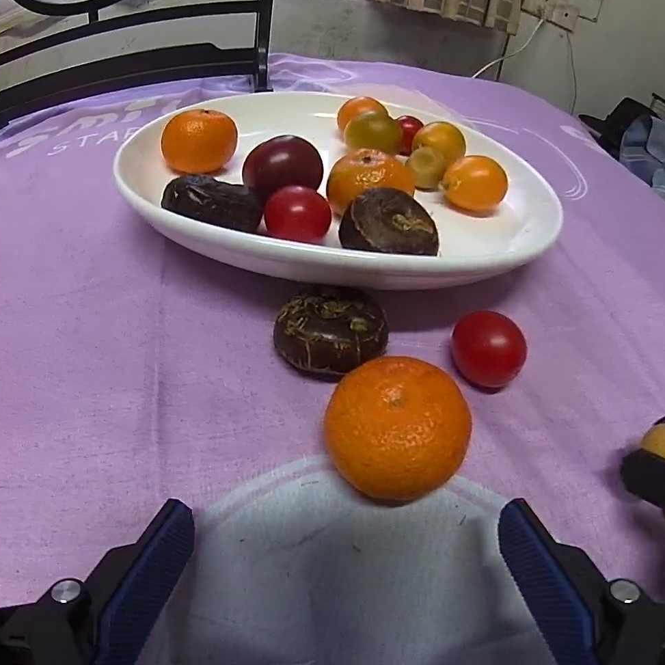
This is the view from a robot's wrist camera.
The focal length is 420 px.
Operator: For the dark brown fruit located at (331, 333) to have a smaller x coordinate than the red tomato located at (488, 349), which way must the x-axis increase across the image: right or left?
Robot: right
Operator: Which way does the dark brown fruit located at (331, 333) slide in the picture if it's pulled toward the red tomato located at (488, 349), right or left?
Robot: right
